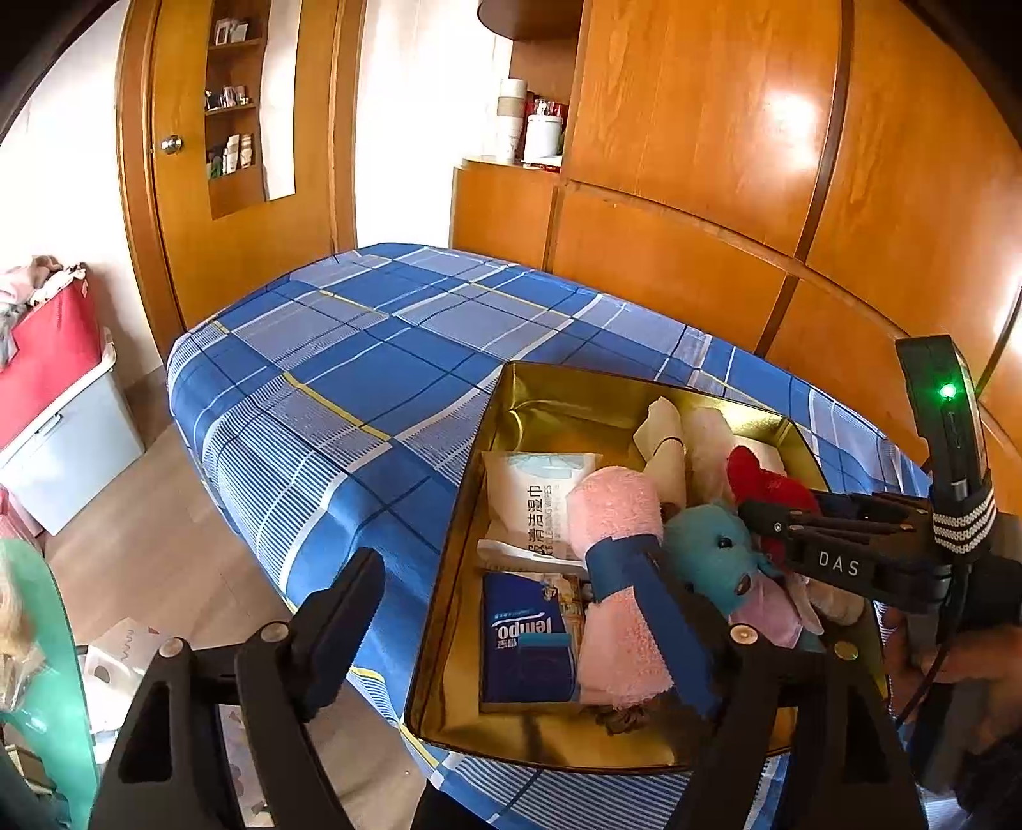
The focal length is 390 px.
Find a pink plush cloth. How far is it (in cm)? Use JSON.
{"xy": [615, 502], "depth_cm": 19.5}
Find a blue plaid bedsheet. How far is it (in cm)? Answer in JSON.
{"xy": [327, 405], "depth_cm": 32.0}
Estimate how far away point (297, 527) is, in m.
0.24
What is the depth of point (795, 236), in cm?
36.9
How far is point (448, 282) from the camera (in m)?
0.55
